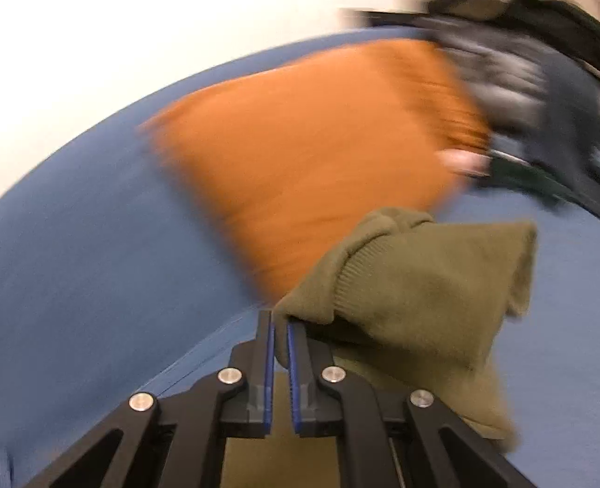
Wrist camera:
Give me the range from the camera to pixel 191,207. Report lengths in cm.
44.8 cm
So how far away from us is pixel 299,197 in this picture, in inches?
15.5 in
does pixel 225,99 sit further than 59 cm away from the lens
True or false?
false
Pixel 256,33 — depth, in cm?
65.2 cm
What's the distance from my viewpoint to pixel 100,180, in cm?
36.7 cm
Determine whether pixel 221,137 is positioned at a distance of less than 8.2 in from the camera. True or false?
false
